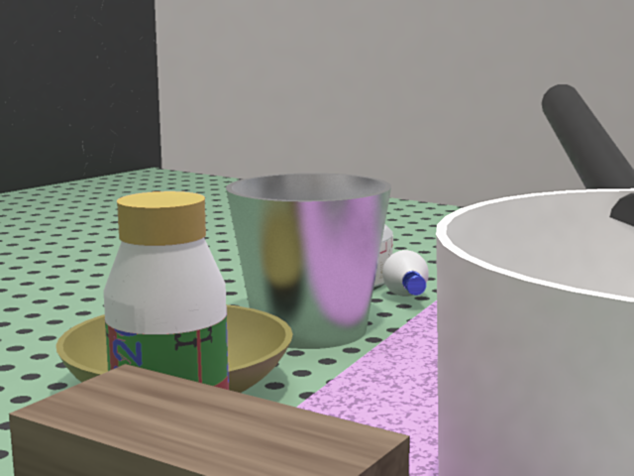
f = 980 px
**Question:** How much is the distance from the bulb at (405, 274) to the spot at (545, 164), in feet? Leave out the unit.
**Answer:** 13.0

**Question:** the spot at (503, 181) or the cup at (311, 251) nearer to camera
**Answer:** cup at (311, 251)

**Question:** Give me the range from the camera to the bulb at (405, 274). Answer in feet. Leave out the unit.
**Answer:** 1.9

